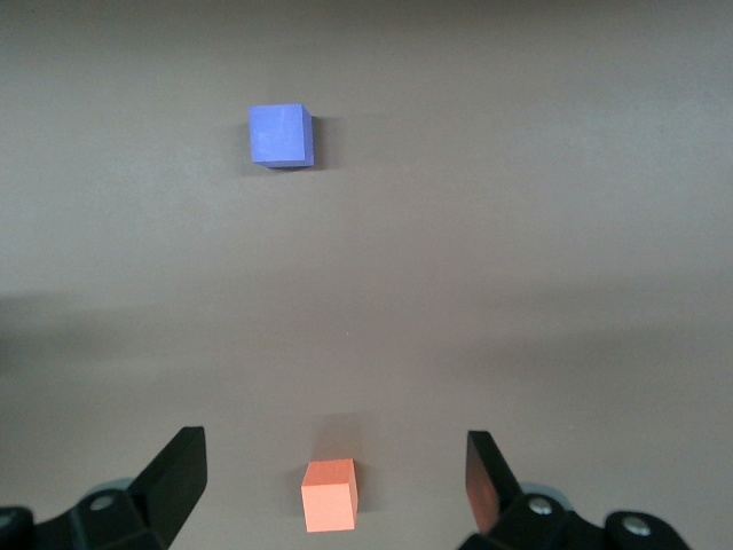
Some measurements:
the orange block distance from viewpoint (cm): 54.4
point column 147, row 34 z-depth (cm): 53.2
